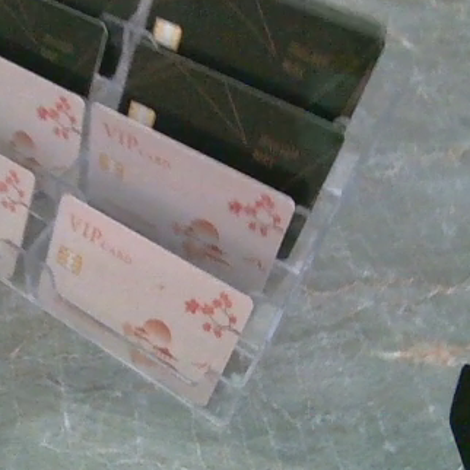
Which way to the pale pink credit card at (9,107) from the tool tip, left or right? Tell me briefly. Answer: Left, that's it.
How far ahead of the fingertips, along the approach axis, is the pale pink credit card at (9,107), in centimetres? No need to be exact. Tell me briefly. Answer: 17 cm along the approach axis.
